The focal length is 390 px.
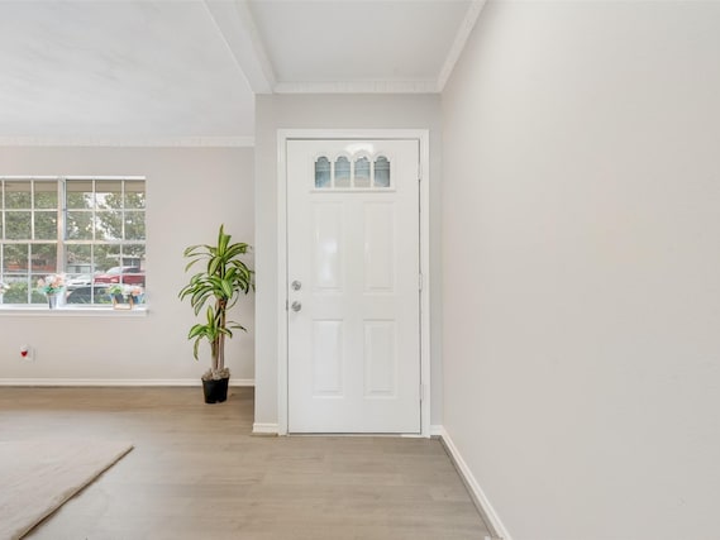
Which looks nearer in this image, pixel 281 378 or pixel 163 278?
pixel 281 378

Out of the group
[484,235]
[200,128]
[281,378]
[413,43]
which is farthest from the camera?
[200,128]

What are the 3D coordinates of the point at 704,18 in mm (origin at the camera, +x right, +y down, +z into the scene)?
(626, -458, 728)

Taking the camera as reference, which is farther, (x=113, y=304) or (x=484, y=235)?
(x=113, y=304)

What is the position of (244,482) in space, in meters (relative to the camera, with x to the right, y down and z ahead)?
(-0.64, 1.19, 2.19)

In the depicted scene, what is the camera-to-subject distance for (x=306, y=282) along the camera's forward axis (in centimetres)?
281

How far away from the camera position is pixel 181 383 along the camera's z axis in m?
3.99

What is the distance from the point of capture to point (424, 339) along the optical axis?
9.17 ft

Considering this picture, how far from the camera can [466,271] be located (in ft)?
7.26

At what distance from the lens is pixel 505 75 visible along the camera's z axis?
1648 millimetres

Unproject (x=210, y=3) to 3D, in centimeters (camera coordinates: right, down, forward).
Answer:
(-69, -123, 180)

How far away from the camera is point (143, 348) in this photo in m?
3.98

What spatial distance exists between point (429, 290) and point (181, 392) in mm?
2667

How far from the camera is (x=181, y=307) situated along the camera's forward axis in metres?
4.00

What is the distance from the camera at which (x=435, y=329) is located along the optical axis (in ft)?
9.17

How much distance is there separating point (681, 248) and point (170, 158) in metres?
4.26

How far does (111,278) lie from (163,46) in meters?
2.71

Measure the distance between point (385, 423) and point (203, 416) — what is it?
151 cm

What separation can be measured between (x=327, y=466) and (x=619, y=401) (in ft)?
6.03

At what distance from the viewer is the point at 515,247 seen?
1.56 m

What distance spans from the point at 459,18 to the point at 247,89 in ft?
5.43

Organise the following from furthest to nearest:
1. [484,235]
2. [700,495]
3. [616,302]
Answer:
[484,235] > [616,302] > [700,495]
